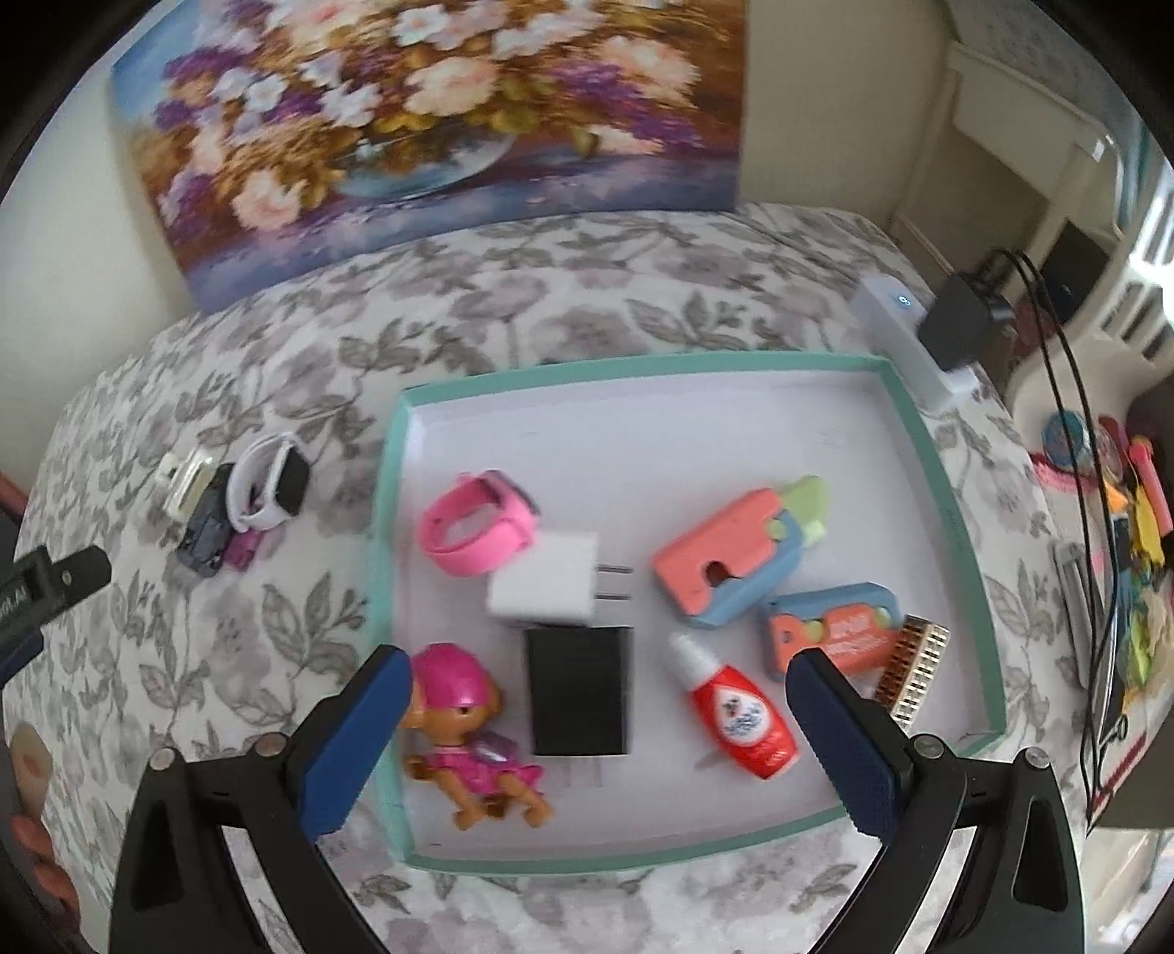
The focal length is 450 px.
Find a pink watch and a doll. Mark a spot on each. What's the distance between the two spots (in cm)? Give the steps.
Pink watch: at (478, 555), depth ~ 17.2 cm
Doll: at (478, 773), depth ~ 15.3 cm
Offset across the image ~ 8.6 cm
Depth offset = 17.2 - 15.3 = 1.9 cm
Straight-line distance = sqrt(offset across the image**2 + depth offset**2) = sqrt(8.6**2 + 1.9**2) = 8.8 cm
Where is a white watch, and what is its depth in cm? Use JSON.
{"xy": [271, 475], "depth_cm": 20.6}
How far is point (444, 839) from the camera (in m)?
0.160
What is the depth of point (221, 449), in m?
0.253
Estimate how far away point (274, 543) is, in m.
0.223
